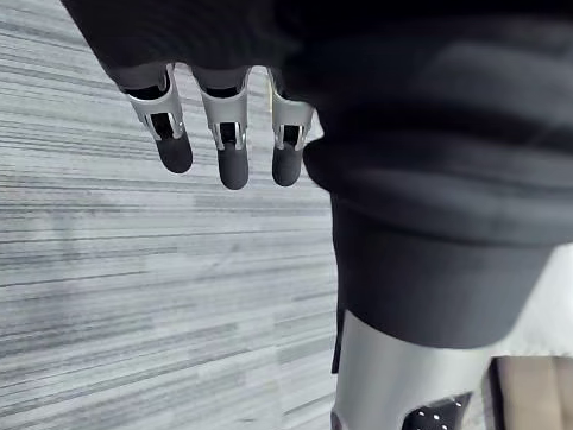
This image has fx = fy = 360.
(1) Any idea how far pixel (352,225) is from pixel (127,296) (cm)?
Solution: about 59cm
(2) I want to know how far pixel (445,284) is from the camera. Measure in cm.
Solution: about 6cm
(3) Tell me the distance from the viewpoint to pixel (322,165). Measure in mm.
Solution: about 67mm
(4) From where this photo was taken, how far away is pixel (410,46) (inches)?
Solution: about 2in
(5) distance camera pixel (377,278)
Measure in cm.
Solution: about 7cm
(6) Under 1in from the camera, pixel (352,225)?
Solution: no
